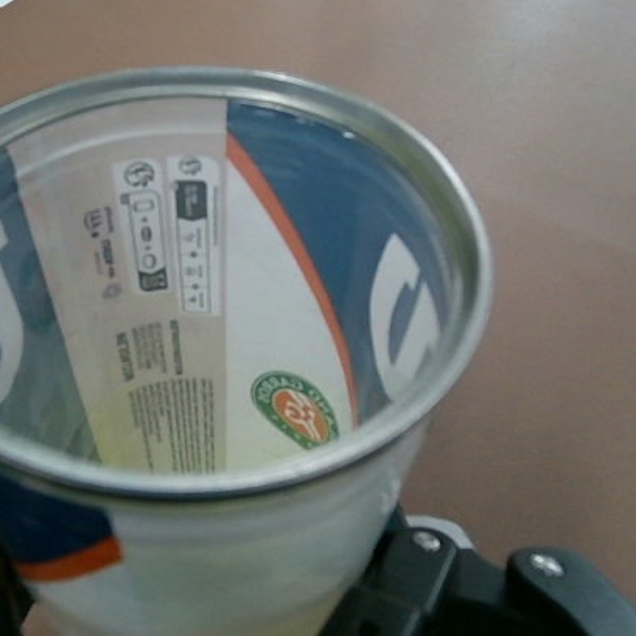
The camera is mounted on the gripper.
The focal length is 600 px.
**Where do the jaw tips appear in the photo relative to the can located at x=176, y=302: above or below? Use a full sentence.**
In the photo, the jaw tips are below the can located at x=176, y=302.

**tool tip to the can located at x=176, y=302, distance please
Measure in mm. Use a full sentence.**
From the fingertips, the distance to the can comes to 54 mm.

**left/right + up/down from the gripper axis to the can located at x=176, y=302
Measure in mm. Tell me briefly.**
It's 9 mm to the left and 53 mm up.

